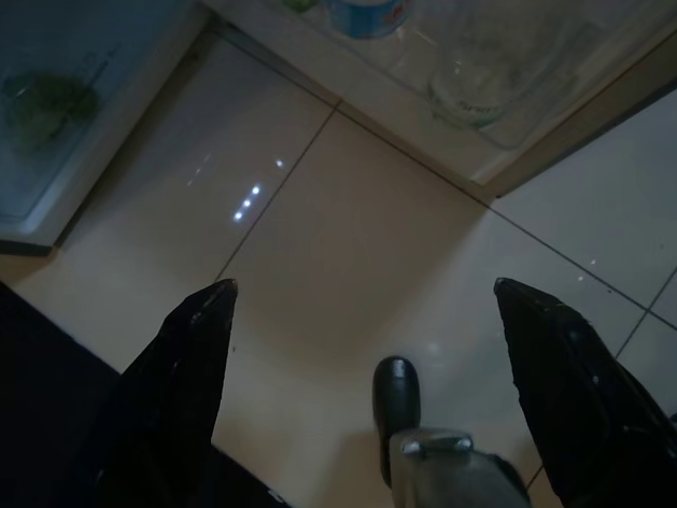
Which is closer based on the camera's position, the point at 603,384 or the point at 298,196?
the point at 603,384

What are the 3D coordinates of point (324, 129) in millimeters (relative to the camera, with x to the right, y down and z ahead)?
(-23, -205, 712)

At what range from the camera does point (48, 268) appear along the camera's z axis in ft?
2.36

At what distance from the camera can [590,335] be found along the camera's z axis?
0.08 meters

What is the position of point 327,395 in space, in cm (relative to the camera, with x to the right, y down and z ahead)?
(-1.7, 22.4, 68.0)

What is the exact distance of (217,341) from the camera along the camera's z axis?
0.314ft

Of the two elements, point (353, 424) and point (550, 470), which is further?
point (353, 424)

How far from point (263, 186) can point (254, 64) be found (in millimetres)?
215

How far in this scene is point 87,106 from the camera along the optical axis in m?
0.62

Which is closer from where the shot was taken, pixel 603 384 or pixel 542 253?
pixel 603 384

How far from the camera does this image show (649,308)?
2.146ft

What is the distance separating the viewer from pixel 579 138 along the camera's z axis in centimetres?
37.3

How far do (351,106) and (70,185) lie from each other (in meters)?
0.46

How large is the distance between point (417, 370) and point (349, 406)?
121 mm

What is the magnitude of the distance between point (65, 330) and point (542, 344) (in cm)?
80.3

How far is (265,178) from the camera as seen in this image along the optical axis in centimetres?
71.6

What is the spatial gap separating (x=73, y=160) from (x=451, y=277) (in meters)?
0.61

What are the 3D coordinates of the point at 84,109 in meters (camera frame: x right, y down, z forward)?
(-0.369, -0.211, 0.622)

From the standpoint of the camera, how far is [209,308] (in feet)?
0.30

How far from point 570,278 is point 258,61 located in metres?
0.62

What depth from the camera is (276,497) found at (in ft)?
2.20
